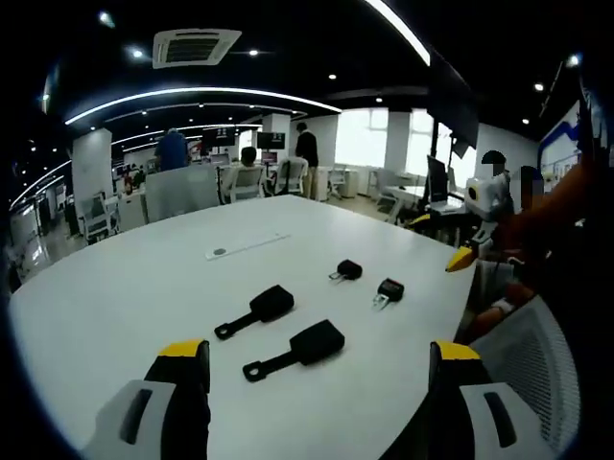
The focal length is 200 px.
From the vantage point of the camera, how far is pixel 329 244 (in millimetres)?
609

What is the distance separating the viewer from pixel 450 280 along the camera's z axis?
46.0cm

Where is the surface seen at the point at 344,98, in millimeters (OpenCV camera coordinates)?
(660, -3446, 3831)

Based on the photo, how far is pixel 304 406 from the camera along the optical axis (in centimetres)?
19.5

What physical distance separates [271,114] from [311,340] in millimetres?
5805

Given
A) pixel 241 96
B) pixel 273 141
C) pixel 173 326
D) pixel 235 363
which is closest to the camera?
pixel 235 363

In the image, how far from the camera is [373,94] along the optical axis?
10.873ft

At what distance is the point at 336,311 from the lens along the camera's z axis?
0.362 metres

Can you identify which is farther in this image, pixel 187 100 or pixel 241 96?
pixel 241 96

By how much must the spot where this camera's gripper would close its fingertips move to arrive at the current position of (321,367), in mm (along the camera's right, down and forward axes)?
(4, 117, 138)

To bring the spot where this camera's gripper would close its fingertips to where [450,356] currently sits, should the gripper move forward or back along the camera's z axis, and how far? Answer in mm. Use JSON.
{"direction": "back", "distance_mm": 41}

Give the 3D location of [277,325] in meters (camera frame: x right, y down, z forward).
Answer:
(-0.066, 0.137, 0.323)

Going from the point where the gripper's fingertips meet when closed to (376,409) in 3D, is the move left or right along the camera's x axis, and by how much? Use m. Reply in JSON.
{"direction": "right", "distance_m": 0.074}

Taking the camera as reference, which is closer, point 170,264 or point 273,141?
point 170,264

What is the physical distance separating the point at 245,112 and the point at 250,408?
6711mm

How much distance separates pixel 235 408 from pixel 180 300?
0.258 meters

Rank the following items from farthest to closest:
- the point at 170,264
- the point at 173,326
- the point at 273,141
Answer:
the point at 273,141 > the point at 170,264 > the point at 173,326

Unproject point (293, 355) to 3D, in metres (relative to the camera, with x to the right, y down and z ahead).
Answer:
(-0.034, 0.157, 0.258)

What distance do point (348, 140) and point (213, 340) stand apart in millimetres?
5074

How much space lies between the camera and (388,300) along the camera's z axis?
1.285 ft

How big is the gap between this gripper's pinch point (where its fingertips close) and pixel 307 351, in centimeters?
16.5

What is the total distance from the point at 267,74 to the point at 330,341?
14.464 ft

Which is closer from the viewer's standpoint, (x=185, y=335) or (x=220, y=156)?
(x=185, y=335)

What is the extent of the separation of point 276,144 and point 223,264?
3.308 m

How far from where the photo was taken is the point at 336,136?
4662 mm

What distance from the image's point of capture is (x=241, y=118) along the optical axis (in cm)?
516.7

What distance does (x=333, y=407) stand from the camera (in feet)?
0.642
